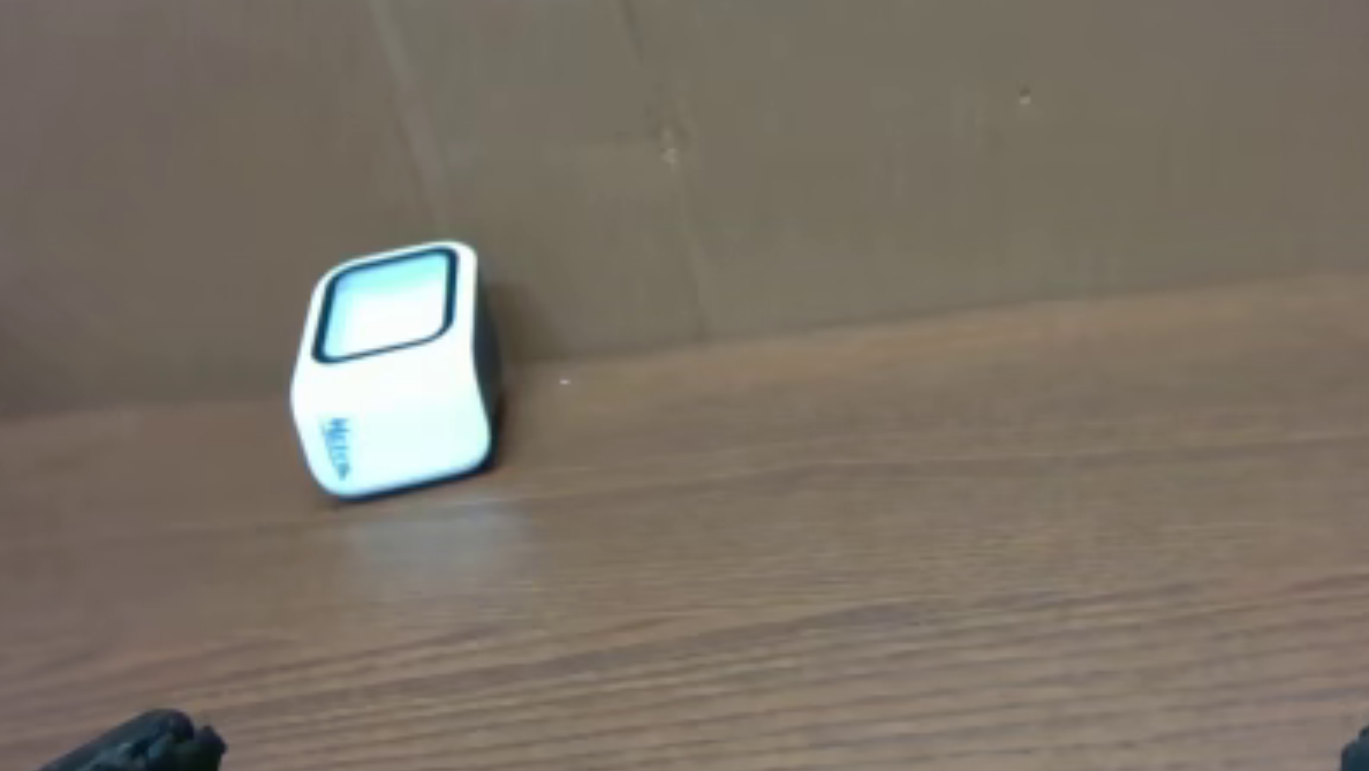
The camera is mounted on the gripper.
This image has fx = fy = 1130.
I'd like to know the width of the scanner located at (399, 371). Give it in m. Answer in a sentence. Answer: It's about 0.094 meters across.
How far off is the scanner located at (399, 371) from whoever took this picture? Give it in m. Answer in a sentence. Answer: The camera is 0.537 meters from the scanner located at (399, 371).
